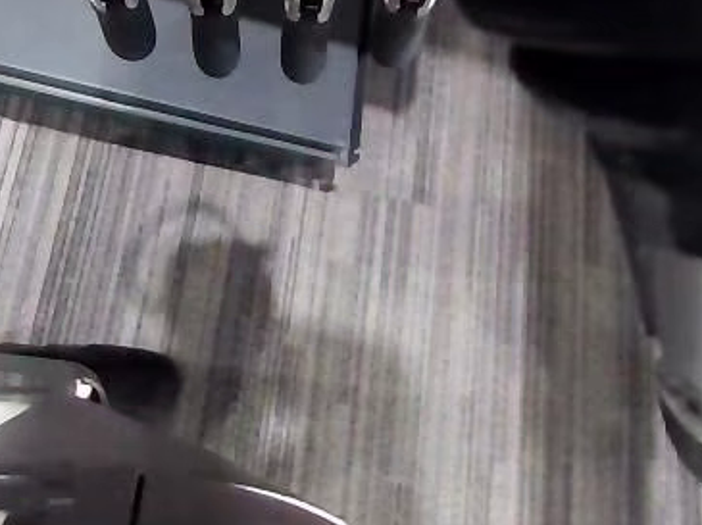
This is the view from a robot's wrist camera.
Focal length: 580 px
From the viewpoint of this photo, the point at x=16, y=295 is 52.8 cm away.
Looking at the point at x=54, y=185 and the point at x=381, y=268, what sits nearer the lens is the point at x=54, y=185.
Depth-wise, of the point at x=343, y=91 and the point at x=576, y=131, the nearer is the point at x=343, y=91.
The point at x=402, y=75 appears at a camera distance of 70.4 cm.
